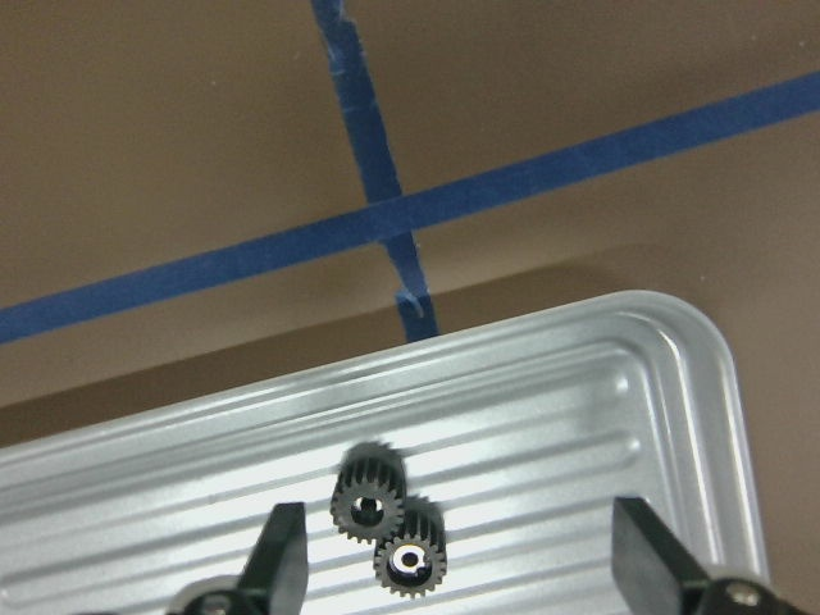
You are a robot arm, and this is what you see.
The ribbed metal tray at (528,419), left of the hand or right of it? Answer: right
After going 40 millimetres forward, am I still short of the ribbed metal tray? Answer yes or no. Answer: no
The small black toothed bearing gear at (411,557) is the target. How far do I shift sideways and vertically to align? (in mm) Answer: left: 12, then down: 17
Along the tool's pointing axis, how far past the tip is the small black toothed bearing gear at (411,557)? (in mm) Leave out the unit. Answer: 12
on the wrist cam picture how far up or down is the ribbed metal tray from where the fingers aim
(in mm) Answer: up: 23
